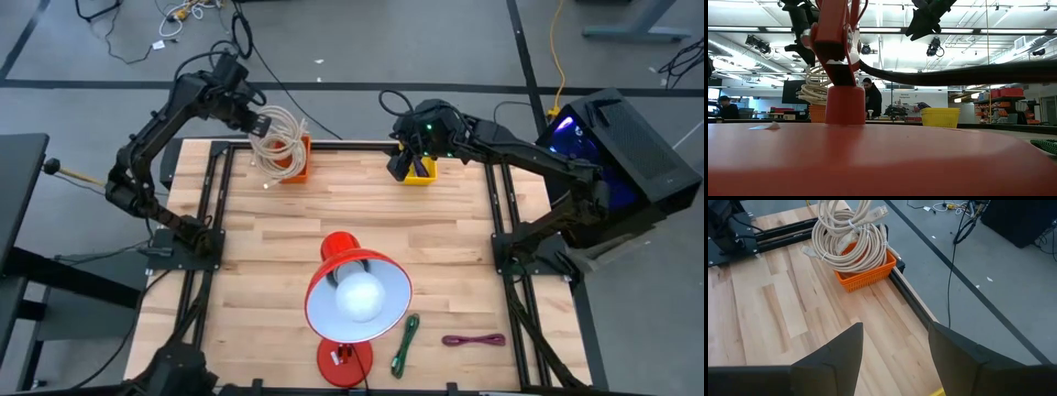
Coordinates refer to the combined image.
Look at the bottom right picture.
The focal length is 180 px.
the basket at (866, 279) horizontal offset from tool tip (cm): 5.0 left
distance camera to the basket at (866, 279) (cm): 45.2
